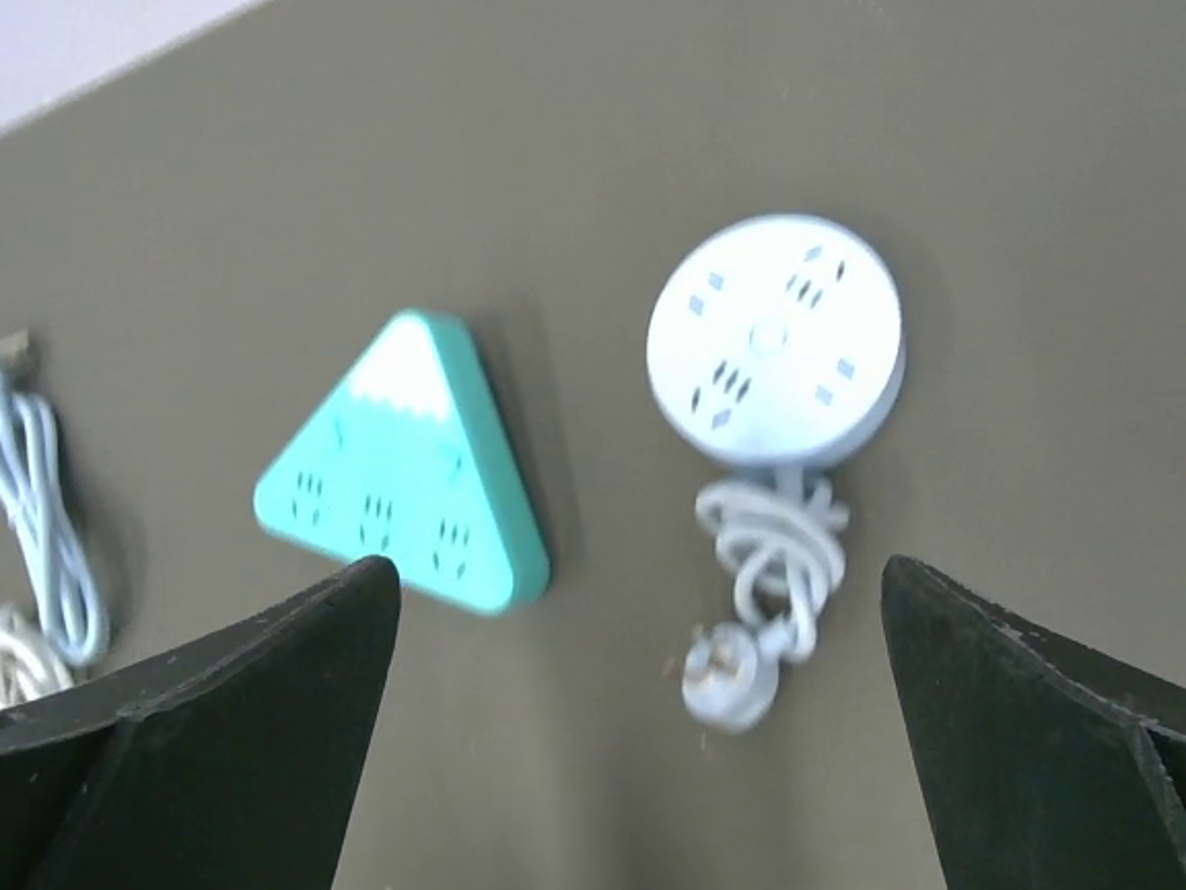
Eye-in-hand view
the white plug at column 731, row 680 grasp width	4 cm
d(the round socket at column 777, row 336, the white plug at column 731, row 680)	13 cm
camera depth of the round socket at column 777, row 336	32 cm
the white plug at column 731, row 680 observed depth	31 cm
